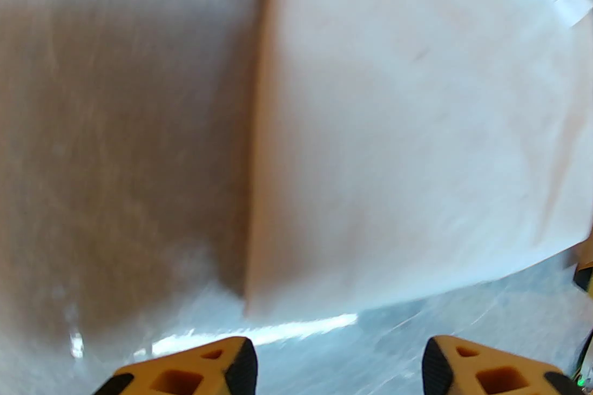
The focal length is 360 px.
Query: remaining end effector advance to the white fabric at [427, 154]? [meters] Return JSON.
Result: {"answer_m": 0.074}
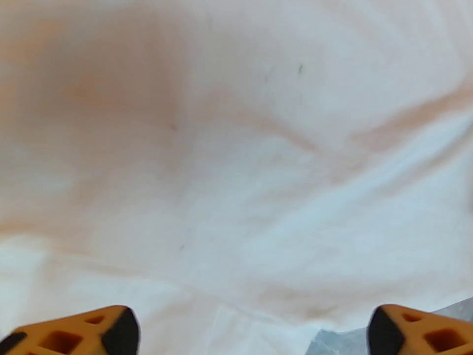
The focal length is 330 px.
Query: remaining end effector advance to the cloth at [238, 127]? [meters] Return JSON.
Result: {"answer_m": 0.121}
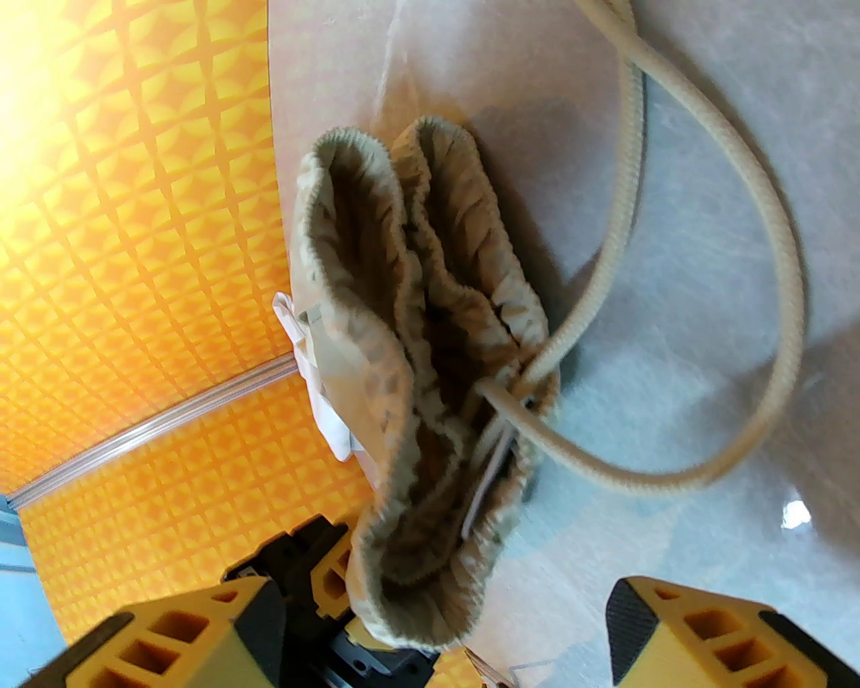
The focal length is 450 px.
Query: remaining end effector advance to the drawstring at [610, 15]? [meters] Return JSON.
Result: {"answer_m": 0.033}
